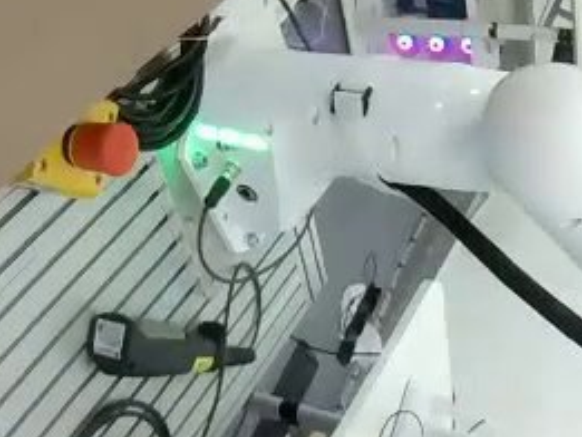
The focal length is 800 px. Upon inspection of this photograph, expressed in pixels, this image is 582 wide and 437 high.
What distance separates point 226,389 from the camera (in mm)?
872

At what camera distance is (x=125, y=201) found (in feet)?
2.289

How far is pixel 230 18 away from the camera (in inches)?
30.47

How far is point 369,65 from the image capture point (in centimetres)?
71.2

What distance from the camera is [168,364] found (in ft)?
2.406

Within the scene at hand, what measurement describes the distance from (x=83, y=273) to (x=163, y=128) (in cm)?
14.1

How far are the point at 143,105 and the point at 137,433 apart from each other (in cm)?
32.0

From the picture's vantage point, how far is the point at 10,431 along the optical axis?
0.607 m

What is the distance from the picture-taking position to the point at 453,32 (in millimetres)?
2558

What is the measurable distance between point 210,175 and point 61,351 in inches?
8.70

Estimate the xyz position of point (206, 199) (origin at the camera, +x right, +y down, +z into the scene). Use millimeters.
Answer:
(-77, -18, 733)

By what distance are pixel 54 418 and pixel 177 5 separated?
36.3 centimetres

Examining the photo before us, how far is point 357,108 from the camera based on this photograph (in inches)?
27.65

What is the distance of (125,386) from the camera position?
0.728 m

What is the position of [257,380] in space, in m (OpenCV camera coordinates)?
(-0.039, 0.189, 0.928)

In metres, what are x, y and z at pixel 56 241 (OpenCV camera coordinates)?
(-0.190, 0.017, 0.633)
